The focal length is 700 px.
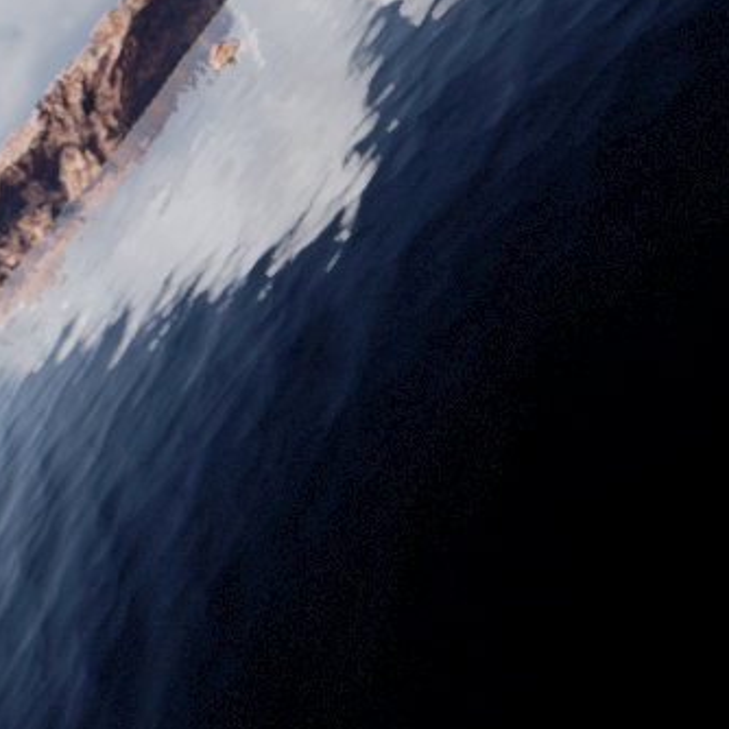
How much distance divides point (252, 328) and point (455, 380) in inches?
915

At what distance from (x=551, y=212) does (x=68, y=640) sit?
121 feet

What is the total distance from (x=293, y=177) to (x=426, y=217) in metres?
24.8

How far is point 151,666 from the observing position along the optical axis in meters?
35.4

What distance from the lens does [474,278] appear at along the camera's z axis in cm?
3334

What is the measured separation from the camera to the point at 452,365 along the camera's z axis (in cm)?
3075

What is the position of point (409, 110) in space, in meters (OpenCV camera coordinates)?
(3.60, -18.27, 51.43)

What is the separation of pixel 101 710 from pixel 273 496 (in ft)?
45.1

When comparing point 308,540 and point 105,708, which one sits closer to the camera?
point 308,540

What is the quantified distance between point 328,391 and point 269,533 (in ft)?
26.1

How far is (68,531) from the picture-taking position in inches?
2120

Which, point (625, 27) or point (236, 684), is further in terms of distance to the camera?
point (625, 27)

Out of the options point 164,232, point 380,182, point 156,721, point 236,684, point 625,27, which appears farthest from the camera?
point 164,232

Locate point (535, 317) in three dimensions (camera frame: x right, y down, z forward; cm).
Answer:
(725, -191, 2839)

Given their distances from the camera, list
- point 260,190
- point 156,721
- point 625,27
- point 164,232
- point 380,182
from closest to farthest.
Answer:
point 156,721 → point 625,27 → point 380,182 → point 260,190 → point 164,232

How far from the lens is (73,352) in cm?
8411

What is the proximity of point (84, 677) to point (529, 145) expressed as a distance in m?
37.2

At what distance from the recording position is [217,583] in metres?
35.1

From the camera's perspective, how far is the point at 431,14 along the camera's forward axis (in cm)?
6017

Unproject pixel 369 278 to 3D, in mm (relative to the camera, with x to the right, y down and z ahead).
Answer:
(608, -4935, 41341)

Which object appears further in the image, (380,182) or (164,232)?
(164,232)

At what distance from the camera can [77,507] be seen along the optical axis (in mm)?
55335

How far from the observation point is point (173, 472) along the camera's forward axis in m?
46.3
